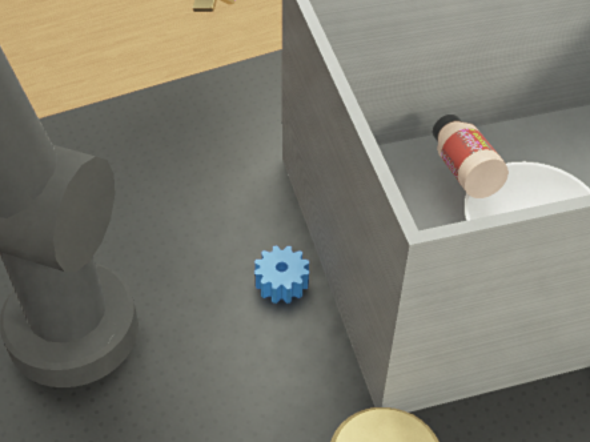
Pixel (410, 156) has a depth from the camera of 88 cm.
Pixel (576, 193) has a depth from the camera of 82 cm.
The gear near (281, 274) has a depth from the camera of 76 cm.
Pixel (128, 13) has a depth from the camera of 233 cm.
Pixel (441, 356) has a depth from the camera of 64 cm.
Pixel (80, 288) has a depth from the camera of 66 cm.
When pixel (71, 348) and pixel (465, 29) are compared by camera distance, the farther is pixel (465, 29).
